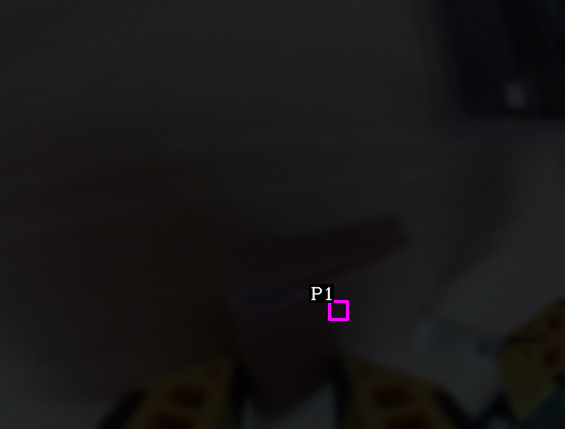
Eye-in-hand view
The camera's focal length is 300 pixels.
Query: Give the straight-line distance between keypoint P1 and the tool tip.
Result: 2.6 centimeters
